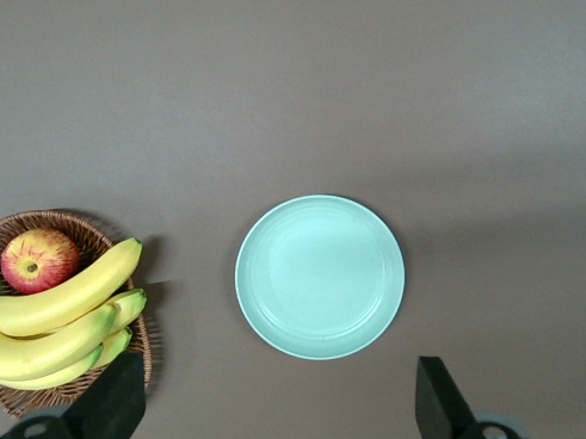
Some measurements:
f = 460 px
Question: pixel (396, 337) further than 1000 mm from cam
Yes or no?
Answer: no

Question: pixel (164, 24) further than 1200 mm from cam
Yes or no?
Answer: no

Question: pixel (374, 261) further than 200 mm from cam
Yes or no?
Answer: yes

Question: pixel (224, 385) further than 300 mm from cam
Yes or no?
Answer: yes

Question: pixel (94, 331) further than 670 mm from cam
Yes or no?
Answer: no

Question: pixel (518, 420) further than 800 mm from cam
Yes or no?
Answer: no

Question: Length of the straight line joining pixel (282, 203) and pixel (518, 420)? In millimetres, please.
Answer: 409 mm

